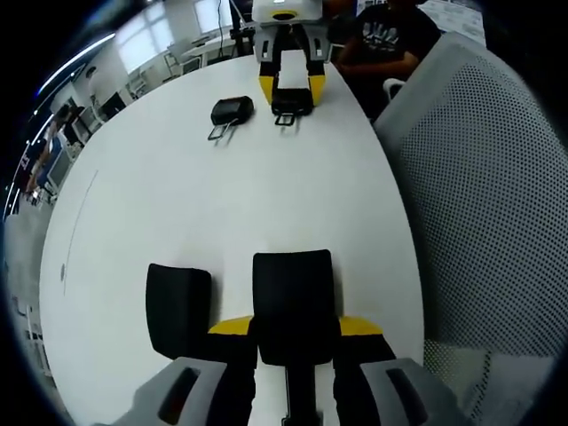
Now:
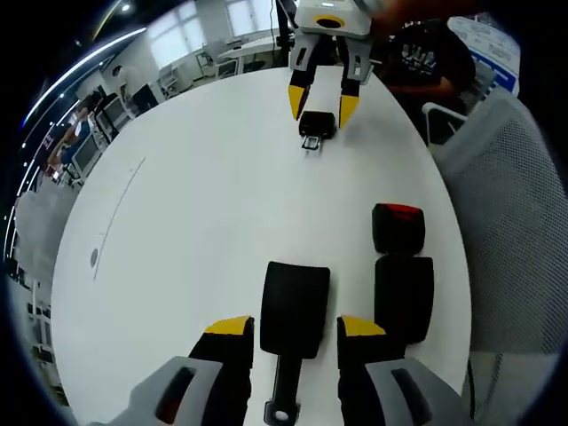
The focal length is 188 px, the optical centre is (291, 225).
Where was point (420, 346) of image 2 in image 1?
hidden
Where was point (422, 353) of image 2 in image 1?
hidden
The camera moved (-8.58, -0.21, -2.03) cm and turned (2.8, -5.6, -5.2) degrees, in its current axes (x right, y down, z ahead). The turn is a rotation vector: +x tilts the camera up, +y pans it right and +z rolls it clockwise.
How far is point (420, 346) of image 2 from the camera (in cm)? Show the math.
In image 1: hidden, so can't triangulate
Estimated depth ≈ 12.0 cm
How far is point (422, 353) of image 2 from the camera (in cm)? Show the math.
In image 1: hidden, so can't triangulate
Estimated depth ≈ 11.6 cm
